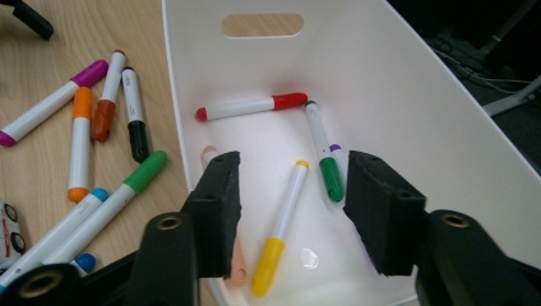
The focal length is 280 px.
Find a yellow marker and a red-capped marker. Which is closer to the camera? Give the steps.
Yellow marker: at (266, 270), depth ≈ 23.1 cm
Red-capped marker: at (213, 111), depth ≈ 30.4 cm
Comparison: 23.1 < 30.4
Answer: yellow marker
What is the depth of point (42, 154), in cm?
26.4
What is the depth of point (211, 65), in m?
0.281
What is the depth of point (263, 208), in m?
0.269
